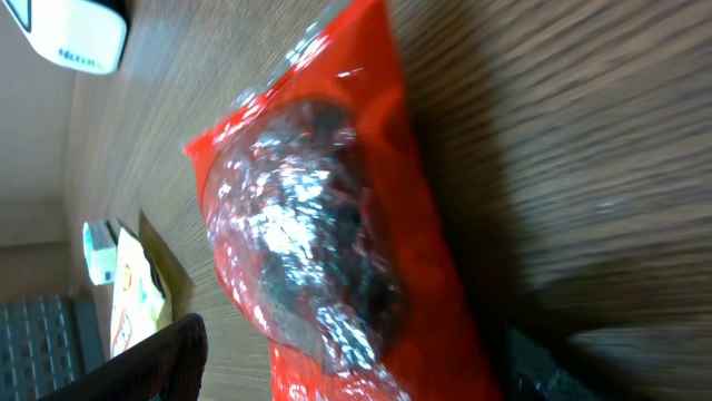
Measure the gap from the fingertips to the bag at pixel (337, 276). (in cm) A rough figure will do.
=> roughly 2 cm
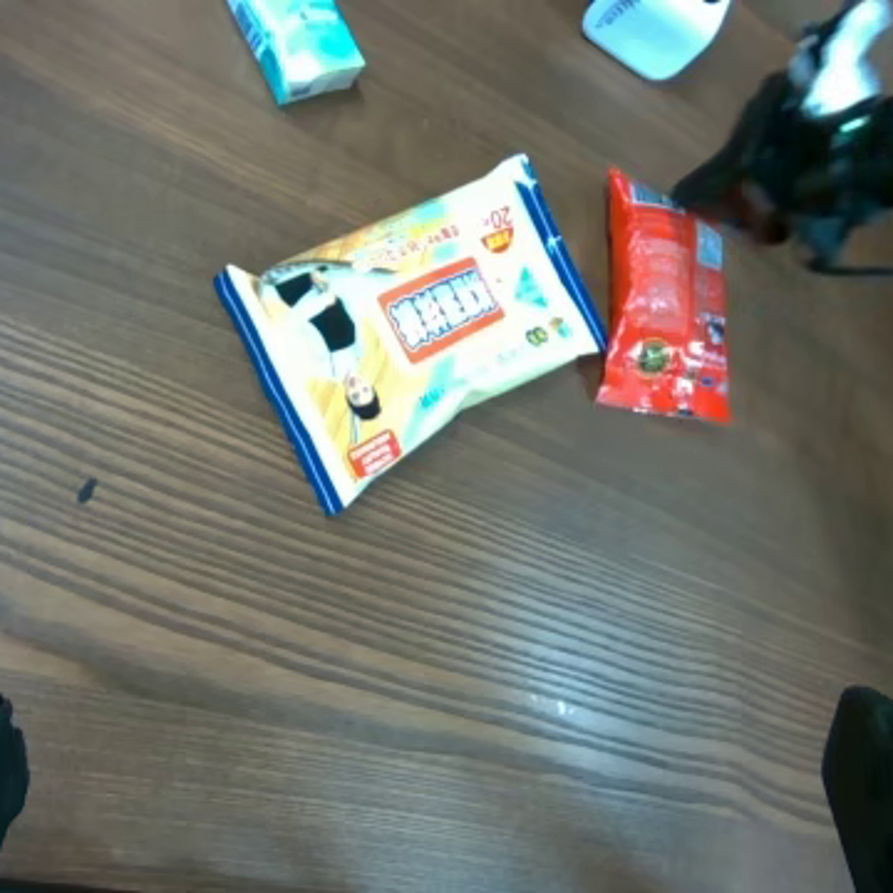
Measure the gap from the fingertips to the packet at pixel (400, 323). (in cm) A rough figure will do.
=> roughly 36 cm
